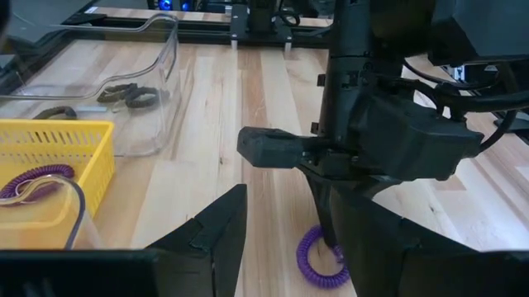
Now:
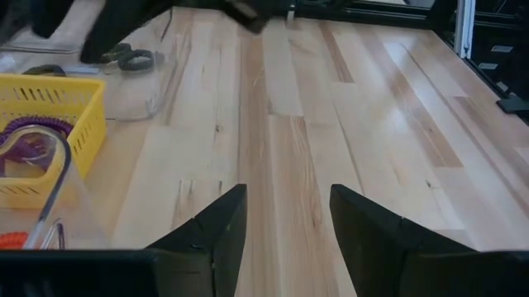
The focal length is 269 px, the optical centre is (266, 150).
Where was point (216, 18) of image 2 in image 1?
[217, 52]
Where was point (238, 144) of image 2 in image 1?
[242, 176]
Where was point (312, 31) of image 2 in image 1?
[310, 61]
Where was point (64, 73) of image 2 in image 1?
[75, 114]
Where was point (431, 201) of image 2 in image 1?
[435, 226]
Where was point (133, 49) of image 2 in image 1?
[139, 86]
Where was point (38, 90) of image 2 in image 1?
[51, 132]
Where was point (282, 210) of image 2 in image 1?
[287, 241]
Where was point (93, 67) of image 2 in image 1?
[102, 106]
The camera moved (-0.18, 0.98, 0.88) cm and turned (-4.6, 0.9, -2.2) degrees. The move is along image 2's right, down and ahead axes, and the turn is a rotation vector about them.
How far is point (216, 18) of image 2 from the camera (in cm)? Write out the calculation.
Match in image 1: (217, 52)
Lens distortion: small
Corrected for the turn = (217, 52) rotated by (4.6, -0.9, 2.2) degrees = (215, 24)
Shift in y = 24 − 18 = 6 px, too small to triangulate
Depth by eye ≈ 49.1 cm
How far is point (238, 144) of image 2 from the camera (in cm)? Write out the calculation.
Match in image 1: (242, 176)
Lens distortion: small
Corrected for the turn = (242, 176) rotated by (4.6, -0.9, 2.2) degrees = (237, 153)
Shift in y = 153 − 144 = 9 px, too small to triangulate
Depth by eye ≈ 29.3 cm
